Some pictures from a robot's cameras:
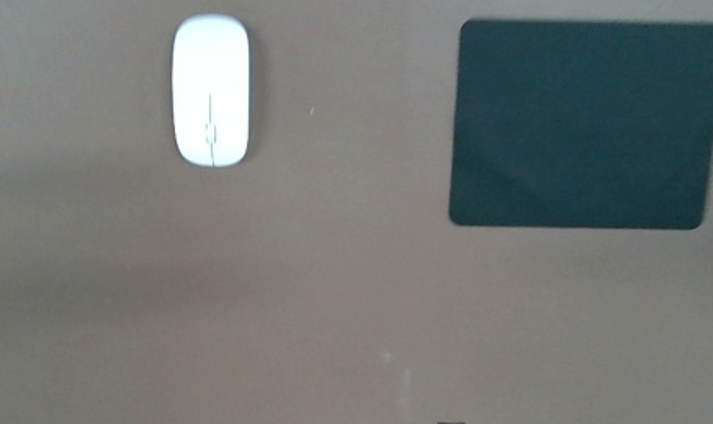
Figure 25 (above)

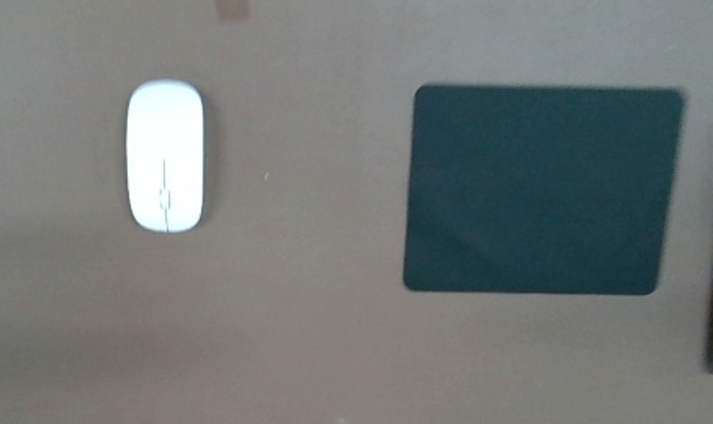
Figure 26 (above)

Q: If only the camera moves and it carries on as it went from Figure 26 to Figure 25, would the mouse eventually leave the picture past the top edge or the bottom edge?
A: the top edge
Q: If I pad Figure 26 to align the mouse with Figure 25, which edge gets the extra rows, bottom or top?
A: bottom
